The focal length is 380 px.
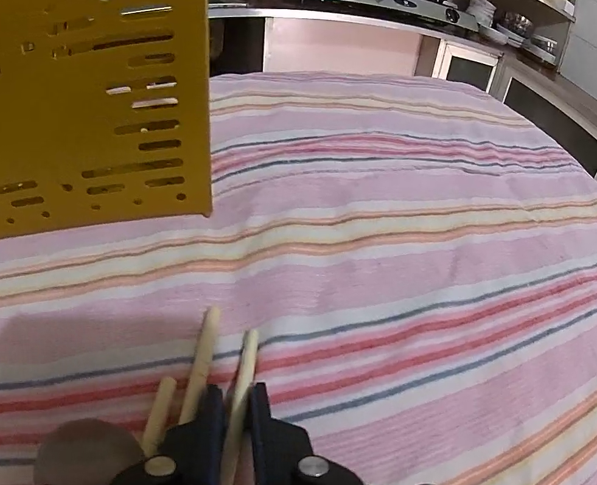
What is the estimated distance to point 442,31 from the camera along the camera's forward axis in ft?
3.349

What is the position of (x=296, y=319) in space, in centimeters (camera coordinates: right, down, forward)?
(0.0, 3.0, 14.5)

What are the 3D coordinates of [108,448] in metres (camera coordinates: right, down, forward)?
(-0.056, 0.061, 0.089)

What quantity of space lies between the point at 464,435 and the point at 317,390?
2.44 inches

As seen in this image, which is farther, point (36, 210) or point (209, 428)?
point (36, 210)

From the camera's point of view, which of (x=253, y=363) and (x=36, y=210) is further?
(x=36, y=210)

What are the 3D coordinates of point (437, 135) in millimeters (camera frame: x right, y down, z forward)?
(118, -91, 291)

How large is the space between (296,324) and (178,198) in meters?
0.090

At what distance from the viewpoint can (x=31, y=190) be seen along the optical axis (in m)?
0.150

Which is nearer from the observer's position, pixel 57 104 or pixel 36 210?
pixel 57 104

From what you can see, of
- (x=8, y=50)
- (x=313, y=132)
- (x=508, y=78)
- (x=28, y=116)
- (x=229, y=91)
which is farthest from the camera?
(x=508, y=78)

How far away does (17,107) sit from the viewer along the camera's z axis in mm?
121

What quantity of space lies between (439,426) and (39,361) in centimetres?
15.5

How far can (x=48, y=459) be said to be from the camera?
80mm

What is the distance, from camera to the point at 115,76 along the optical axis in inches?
5.12

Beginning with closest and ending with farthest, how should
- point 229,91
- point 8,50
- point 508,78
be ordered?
point 8,50
point 229,91
point 508,78

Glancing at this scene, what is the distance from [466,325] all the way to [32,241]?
21.9cm

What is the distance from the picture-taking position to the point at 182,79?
141 millimetres

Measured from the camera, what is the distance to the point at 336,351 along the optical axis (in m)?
0.138

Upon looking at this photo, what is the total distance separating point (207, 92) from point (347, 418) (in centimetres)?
14.0

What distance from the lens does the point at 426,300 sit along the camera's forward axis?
0.162 meters

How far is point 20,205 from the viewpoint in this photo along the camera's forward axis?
0.153m

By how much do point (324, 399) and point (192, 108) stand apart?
0.424ft
